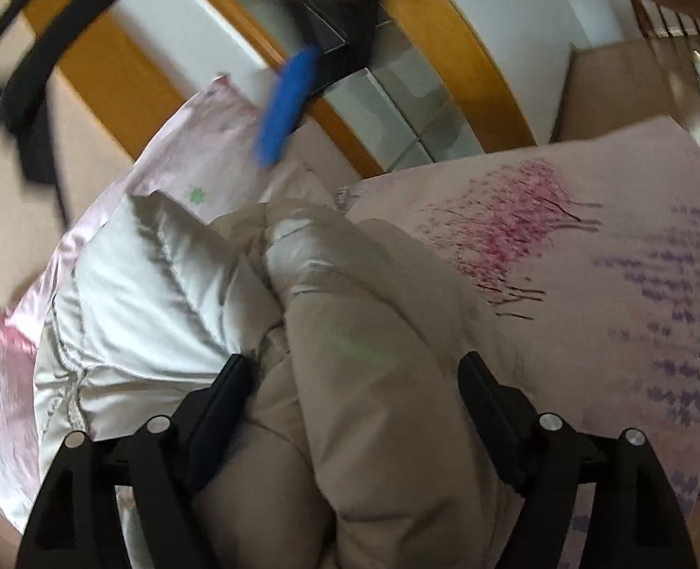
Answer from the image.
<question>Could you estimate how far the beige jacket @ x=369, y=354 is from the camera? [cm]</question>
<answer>Looks like 8.6 centimeters.</answer>
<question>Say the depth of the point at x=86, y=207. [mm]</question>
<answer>Somewhere near 430 millimeters.</answer>
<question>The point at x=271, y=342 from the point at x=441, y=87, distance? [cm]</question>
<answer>About 168.4 centimeters apart.</answer>
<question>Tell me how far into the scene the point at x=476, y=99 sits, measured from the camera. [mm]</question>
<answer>About 1313 millimeters from the camera.</answer>
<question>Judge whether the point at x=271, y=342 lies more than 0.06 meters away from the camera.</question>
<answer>Yes</answer>
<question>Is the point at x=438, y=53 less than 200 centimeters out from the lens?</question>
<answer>Yes</answer>
